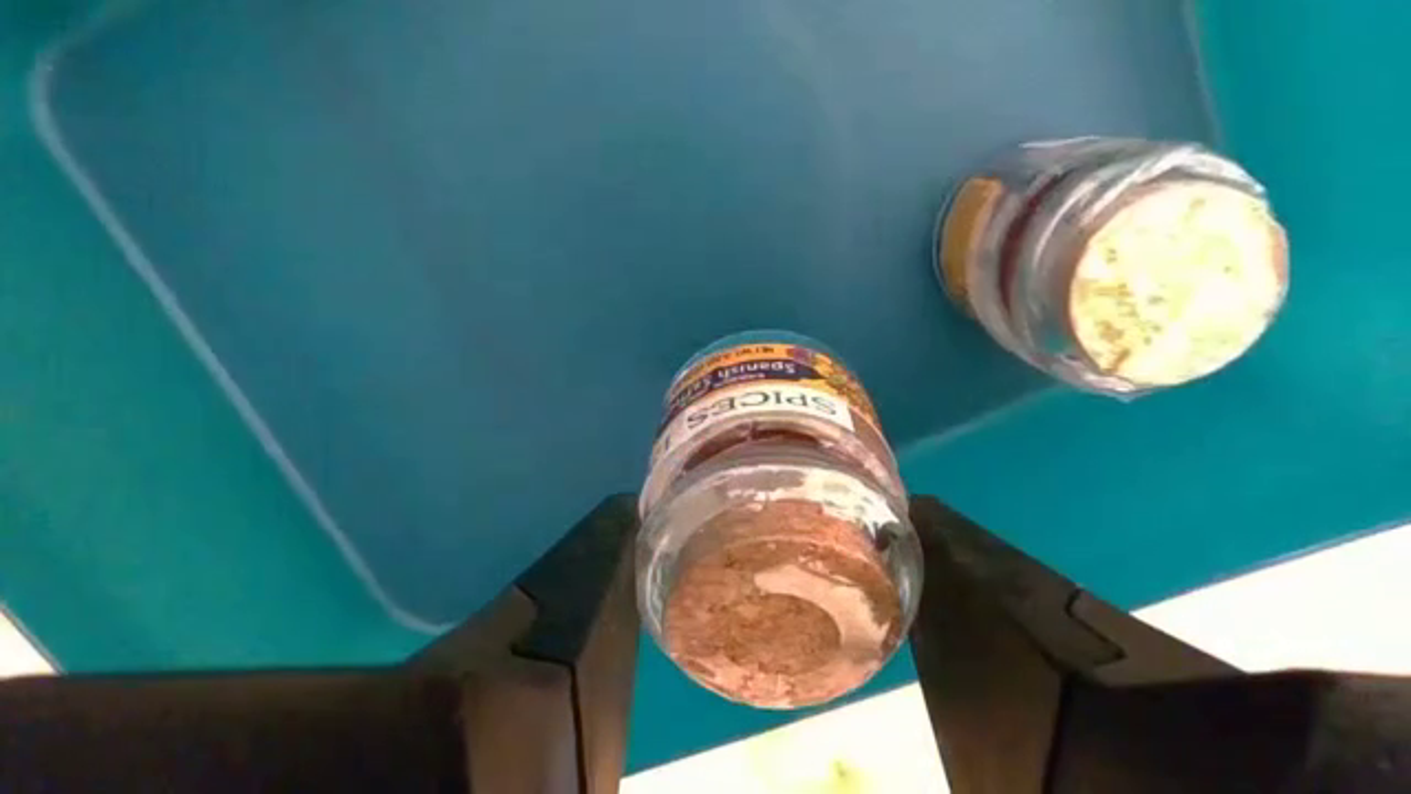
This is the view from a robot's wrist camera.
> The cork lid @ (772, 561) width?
I'd say 0.029 metres.
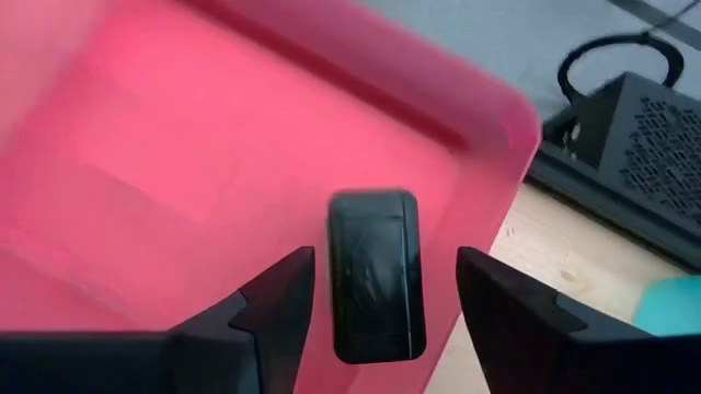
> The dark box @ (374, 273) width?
I'd say 0.029 metres.
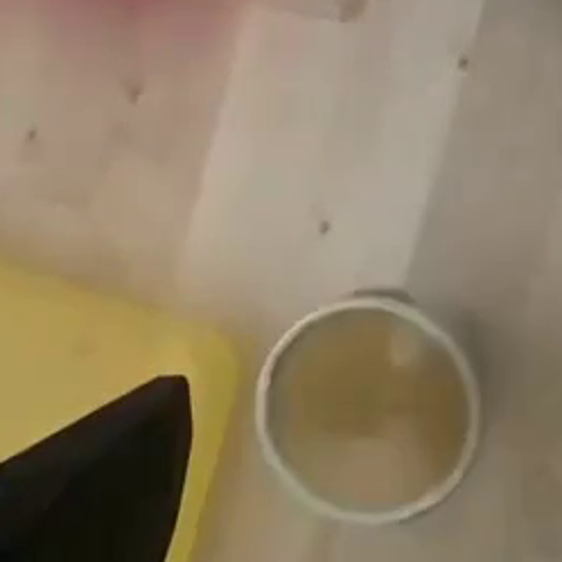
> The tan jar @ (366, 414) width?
I'd say 0.056 metres.
